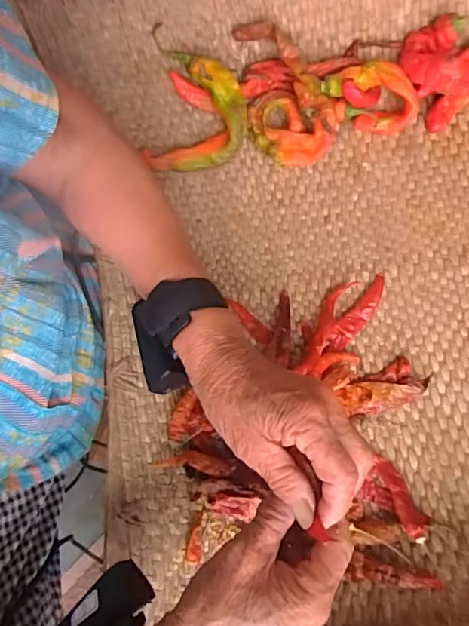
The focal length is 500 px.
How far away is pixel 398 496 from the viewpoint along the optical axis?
408mm

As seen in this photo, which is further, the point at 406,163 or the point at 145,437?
the point at 406,163

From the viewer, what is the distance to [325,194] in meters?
0.481

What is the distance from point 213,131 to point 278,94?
0.234 ft

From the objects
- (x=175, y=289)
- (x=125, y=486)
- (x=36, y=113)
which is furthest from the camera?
(x=125, y=486)

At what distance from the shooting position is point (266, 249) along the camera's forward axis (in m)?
0.471

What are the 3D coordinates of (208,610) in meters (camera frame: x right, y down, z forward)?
(-0.014, 0.165, 0.277)

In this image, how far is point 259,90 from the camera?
48.1 centimetres

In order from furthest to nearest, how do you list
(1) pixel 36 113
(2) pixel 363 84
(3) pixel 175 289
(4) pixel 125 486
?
(2) pixel 363 84 > (4) pixel 125 486 > (3) pixel 175 289 > (1) pixel 36 113

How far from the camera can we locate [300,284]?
463 millimetres

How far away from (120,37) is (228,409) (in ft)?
1.217

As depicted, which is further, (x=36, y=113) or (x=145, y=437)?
(x=145, y=437)

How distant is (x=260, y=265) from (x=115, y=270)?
0.132 meters

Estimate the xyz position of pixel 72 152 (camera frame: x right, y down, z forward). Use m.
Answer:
(-0.108, -0.106, 0.333)

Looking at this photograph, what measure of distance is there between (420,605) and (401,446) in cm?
11.9

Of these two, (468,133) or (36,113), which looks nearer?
(36,113)

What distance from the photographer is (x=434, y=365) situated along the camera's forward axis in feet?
1.458

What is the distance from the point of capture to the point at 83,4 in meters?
0.453

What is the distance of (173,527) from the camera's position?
41.3cm

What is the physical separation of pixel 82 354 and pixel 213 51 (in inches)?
12.31

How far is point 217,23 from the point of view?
1.548ft

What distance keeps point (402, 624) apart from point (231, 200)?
0.377 metres

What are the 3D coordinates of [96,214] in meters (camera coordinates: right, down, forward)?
(-0.095, -0.068, 0.347)
